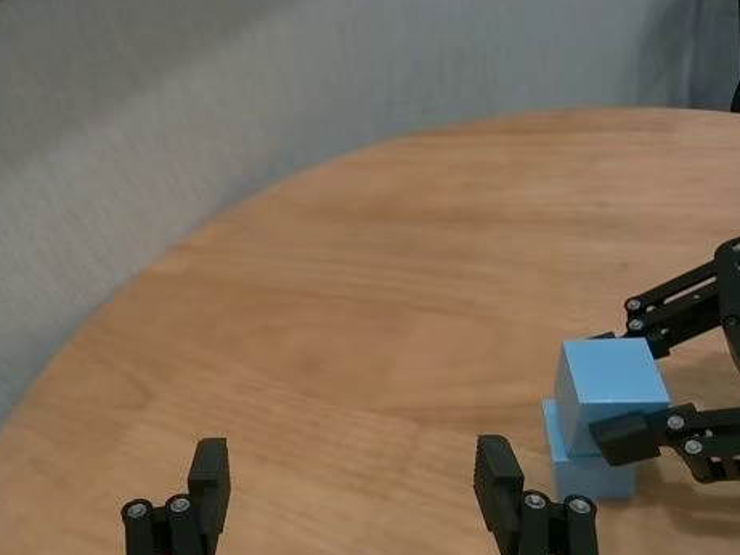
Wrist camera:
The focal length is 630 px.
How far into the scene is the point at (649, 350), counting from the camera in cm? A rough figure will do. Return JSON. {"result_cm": 24}
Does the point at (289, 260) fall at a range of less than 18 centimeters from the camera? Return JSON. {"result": false}
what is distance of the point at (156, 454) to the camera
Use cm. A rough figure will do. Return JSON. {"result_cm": 34}
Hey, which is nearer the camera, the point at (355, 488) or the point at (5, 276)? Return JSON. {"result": "point at (355, 488)"}
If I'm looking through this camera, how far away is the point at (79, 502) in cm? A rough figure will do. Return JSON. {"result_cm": 33}
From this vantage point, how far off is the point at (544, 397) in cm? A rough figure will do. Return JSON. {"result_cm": 31}
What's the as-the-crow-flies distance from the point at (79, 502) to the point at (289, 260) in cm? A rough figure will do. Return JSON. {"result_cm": 21}
